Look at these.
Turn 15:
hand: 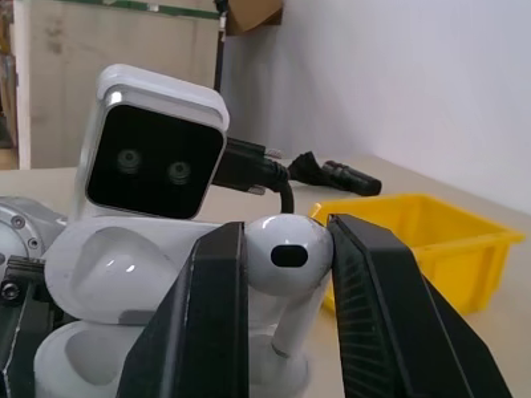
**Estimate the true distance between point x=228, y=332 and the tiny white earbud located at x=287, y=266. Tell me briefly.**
0.031 m

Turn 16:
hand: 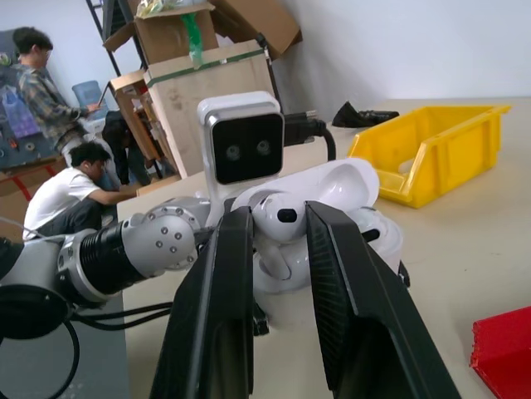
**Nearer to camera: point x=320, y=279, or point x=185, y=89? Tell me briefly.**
Point x=320, y=279 is nearer.

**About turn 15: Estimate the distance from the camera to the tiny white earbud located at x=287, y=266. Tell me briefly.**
Roughly 0.093 m from the viewpoint.

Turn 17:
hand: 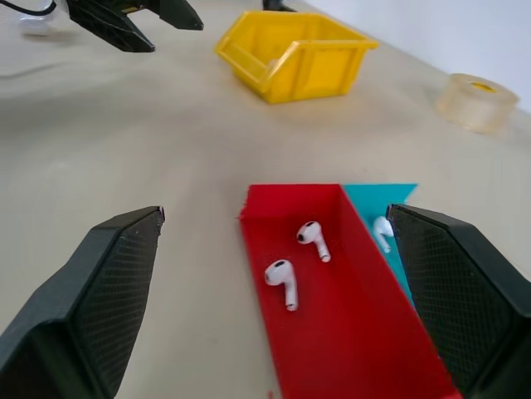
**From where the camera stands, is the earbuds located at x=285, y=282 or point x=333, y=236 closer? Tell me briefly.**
The earbuds located at x=285, y=282, I think.

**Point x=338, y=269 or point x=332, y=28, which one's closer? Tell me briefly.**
Point x=338, y=269, it seems.

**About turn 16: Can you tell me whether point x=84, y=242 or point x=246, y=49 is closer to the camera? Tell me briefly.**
Point x=84, y=242 is nearer.

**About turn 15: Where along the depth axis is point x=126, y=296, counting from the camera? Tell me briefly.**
It's 0.114 m away.

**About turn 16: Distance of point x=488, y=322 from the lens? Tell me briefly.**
It's about 0.189 m away.

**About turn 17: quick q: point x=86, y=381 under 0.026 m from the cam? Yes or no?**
No.

